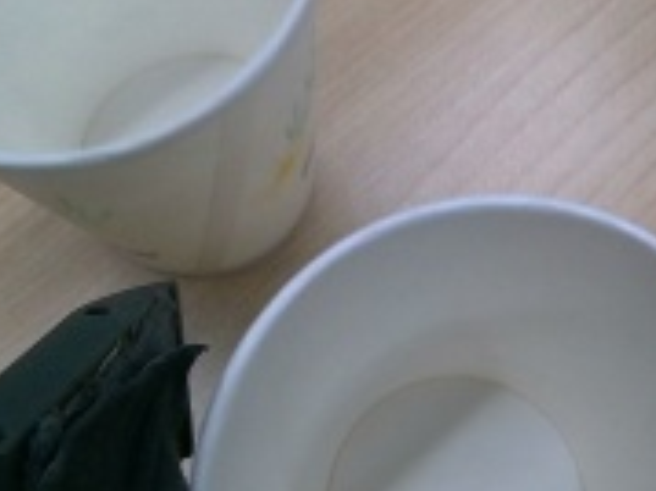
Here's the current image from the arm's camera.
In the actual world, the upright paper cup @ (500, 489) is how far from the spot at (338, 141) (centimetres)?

The distance is about 9.0 cm.

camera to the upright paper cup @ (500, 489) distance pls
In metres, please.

The upright paper cup @ (500, 489) sits about 0.135 m away.

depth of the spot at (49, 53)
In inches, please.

The depth is 6.7 in.

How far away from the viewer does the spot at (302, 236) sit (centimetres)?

About 18.1 cm from the camera.

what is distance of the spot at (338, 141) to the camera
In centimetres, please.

Looks like 18.8 cm.

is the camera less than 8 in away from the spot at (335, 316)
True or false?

true

